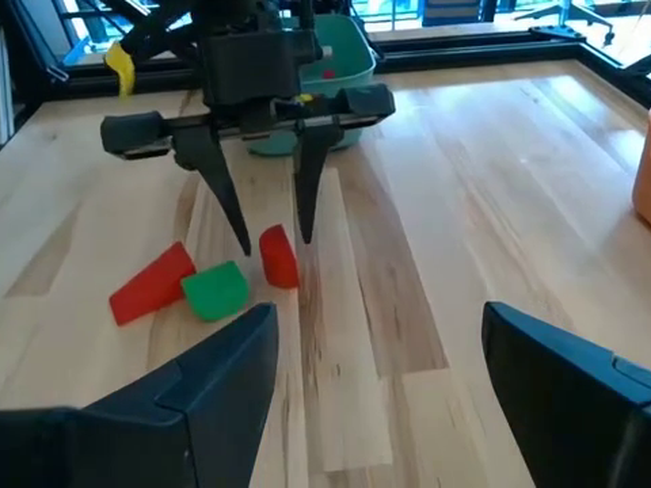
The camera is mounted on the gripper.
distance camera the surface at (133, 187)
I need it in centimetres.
42.6 cm
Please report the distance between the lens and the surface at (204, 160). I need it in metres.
0.275 m
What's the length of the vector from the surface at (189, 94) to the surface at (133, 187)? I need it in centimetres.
20.7 cm
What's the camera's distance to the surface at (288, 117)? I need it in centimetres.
28.5 cm
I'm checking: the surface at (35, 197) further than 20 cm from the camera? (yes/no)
yes
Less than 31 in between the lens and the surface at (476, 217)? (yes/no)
yes
